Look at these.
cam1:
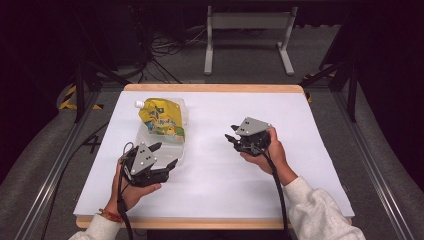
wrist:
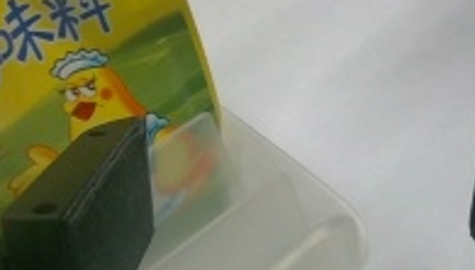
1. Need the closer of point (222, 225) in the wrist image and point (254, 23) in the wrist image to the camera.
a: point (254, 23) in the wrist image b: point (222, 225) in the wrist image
b: point (222, 225) in the wrist image
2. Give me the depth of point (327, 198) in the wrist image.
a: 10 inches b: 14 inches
a: 10 inches
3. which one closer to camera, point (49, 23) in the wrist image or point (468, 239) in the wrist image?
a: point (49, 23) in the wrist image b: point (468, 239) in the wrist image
a: point (49, 23) in the wrist image
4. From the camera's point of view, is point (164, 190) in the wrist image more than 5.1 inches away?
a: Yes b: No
a: Yes
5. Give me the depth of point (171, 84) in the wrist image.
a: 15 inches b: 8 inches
b: 8 inches
